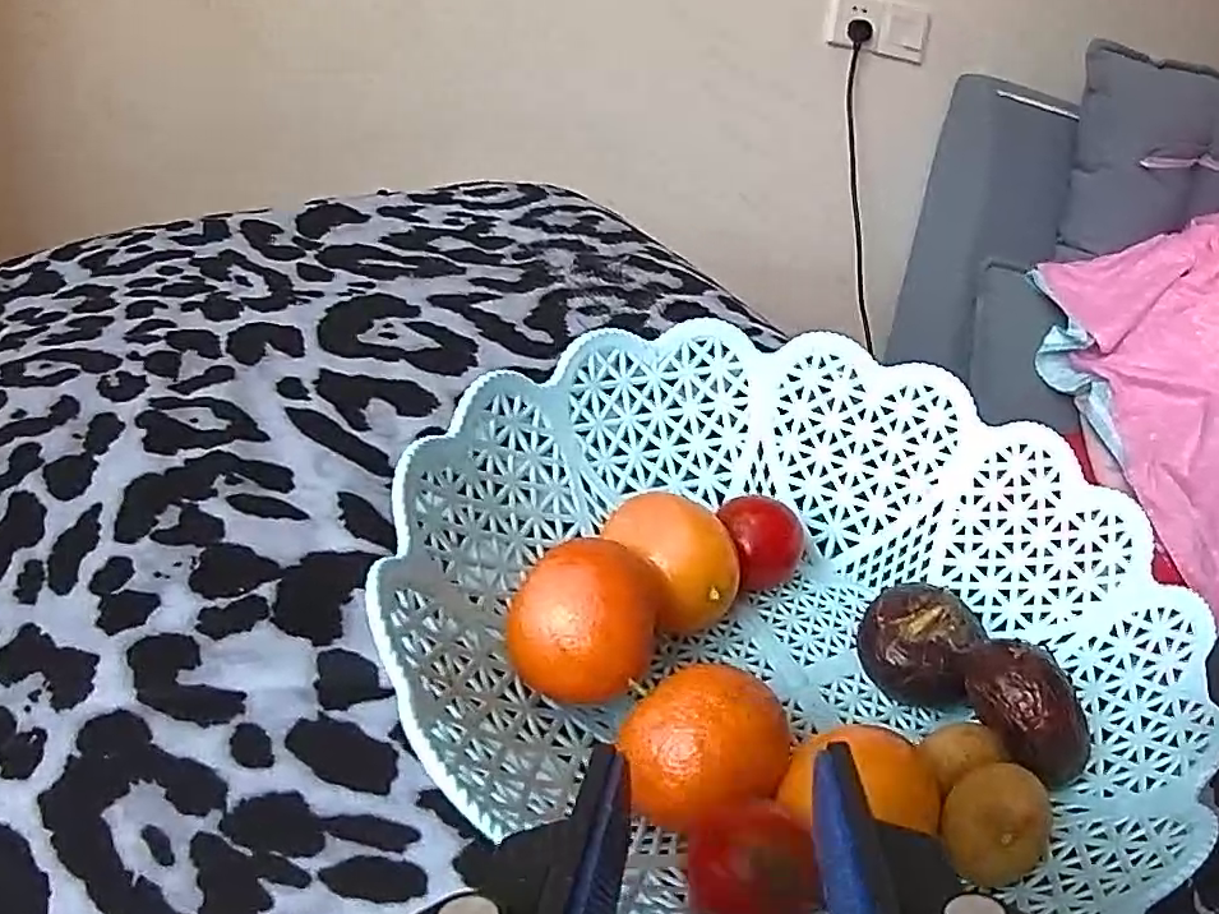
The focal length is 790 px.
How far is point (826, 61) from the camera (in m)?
0.961
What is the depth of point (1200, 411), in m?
0.901
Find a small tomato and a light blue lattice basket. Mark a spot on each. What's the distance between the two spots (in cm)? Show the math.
Small tomato: pixel (762, 541), depth: about 23.0 cm
Light blue lattice basket: pixel (858, 401), depth: about 26.9 cm
Difference across the image: about 6.2 cm
Depth difference = 26.9 - 23.0 = 3.9 cm
Total distance = sqrt(difference across the image^2 + depth difference^2) = sqrt(6.2^2 + 3.9^2) = 7.3 cm
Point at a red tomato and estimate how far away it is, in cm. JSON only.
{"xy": [752, 863], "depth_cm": 13.5}
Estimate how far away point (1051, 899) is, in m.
0.147
